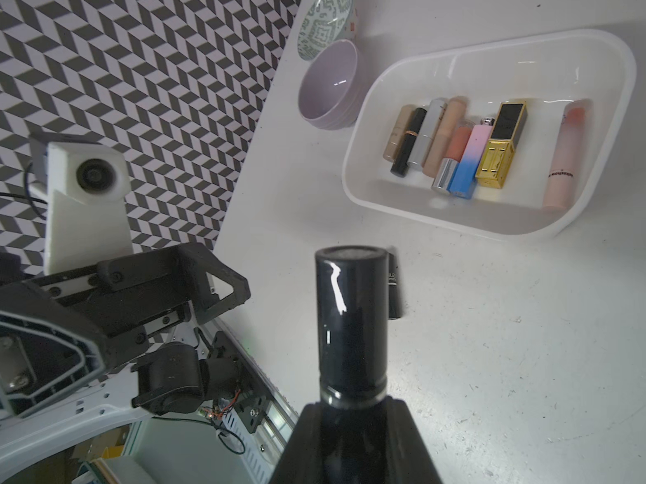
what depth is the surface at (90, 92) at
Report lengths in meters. That's 0.493 meters.
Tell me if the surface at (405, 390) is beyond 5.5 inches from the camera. Yes.
